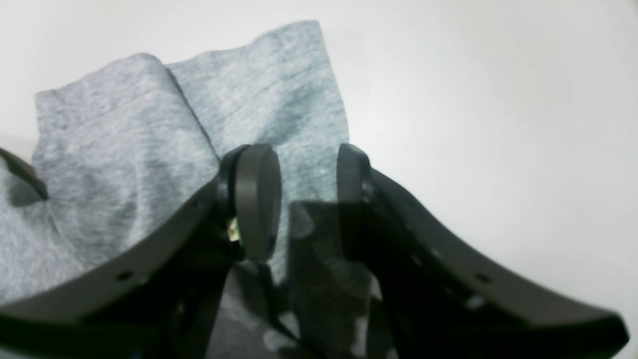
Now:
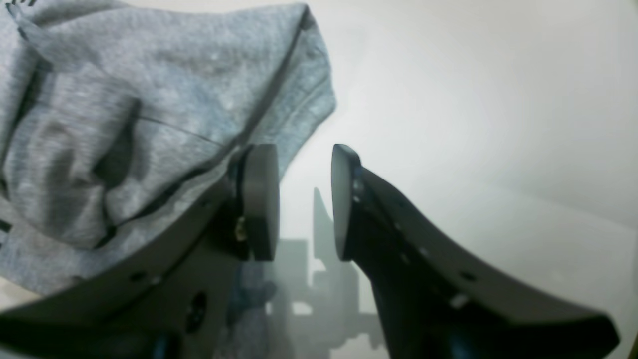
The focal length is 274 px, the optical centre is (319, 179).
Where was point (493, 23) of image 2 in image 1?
out of view
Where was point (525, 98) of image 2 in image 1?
out of view
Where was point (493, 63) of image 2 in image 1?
out of view
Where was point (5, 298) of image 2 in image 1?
out of view
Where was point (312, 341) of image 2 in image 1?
out of view
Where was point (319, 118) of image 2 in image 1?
out of view
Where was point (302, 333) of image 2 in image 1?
out of view
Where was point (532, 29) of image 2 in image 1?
out of view
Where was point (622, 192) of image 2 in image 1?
out of view
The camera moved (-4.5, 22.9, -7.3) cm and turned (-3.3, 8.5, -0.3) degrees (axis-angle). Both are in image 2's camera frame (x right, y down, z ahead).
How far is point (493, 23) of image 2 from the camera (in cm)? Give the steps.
In image 1: out of view, so can't triangulate
Depth by eye: about 19.7 cm
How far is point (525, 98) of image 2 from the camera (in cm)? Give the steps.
In image 1: out of view, so can't triangulate
Depth by eye: about 20.2 cm
